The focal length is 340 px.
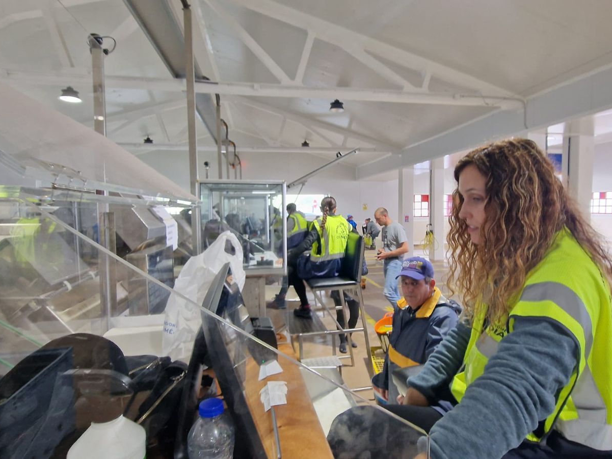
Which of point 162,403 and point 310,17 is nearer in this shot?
point 162,403

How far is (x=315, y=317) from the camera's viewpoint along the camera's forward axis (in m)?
4.07

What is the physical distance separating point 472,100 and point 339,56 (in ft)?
5.27

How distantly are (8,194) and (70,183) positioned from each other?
156mm

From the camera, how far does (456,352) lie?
1.07m

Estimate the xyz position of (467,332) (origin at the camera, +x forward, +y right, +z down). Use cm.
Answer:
(109, 54, 34)

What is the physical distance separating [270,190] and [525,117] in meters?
3.11

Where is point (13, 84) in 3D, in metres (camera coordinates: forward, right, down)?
(0.94, -0.76, -0.38)

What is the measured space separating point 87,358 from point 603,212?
15.6 meters

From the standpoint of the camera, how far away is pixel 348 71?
4.15 metres

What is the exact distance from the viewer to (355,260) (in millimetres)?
2838

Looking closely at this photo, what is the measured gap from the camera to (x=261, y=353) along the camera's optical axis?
0.73 m

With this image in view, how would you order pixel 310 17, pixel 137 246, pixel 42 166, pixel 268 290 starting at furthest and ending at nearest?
1. pixel 268 290
2. pixel 310 17
3. pixel 137 246
4. pixel 42 166

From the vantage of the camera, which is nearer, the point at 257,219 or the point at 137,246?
the point at 137,246

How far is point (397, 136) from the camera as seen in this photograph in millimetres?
6770

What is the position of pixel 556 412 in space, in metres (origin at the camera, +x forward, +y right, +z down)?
(0.66, 0.52, 0.38)

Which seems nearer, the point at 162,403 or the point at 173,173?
the point at 162,403

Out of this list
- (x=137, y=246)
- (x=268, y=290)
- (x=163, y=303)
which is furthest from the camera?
(x=268, y=290)

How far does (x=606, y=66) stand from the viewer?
2824 mm

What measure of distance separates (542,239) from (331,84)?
4454mm

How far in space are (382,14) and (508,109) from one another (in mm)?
2165

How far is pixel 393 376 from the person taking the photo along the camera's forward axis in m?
1.31

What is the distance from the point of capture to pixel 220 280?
117cm
